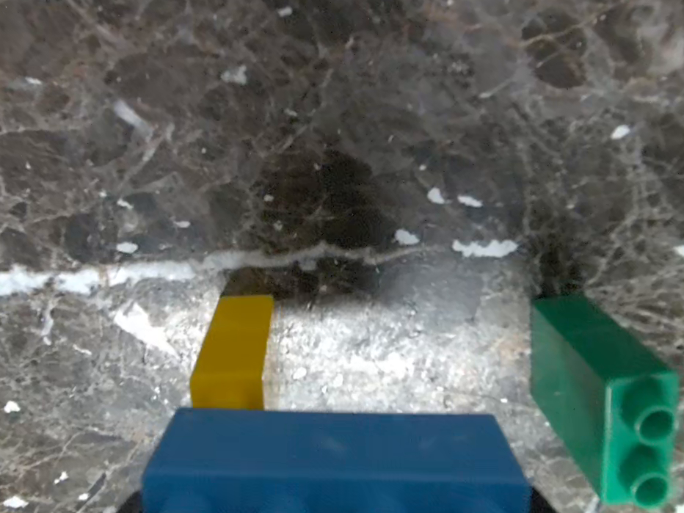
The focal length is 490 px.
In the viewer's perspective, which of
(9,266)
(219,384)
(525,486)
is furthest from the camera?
(9,266)

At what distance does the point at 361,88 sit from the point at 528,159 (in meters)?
0.048

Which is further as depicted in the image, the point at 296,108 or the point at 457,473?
the point at 296,108

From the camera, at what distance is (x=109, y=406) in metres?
0.149

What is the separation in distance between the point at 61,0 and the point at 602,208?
0.484ft

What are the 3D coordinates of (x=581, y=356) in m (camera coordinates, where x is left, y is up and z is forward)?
(-0.056, -0.022, 0.120)

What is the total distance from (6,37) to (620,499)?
0.177 meters

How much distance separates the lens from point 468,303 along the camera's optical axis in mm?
145

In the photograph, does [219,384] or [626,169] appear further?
[626,169]

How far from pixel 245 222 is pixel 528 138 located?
78mm

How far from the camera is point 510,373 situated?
0.153 metres

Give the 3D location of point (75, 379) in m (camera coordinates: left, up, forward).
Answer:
(0.079, -0.034, 0.145)

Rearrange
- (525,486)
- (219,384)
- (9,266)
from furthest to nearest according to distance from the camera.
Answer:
(9,266) → (219,384) → (525,486)

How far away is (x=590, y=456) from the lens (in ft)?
0.400

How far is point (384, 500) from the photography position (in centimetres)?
8.0

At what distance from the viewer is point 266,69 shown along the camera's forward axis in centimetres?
12.0

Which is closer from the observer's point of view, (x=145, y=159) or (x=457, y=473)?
(x=457, y=473)

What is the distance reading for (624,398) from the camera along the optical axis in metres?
0.111

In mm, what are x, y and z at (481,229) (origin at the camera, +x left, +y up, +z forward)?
(-38, 7, 138)

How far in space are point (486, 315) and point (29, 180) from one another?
5.13 inches

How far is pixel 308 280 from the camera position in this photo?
0.140m

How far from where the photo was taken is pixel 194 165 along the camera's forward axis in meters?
0.127
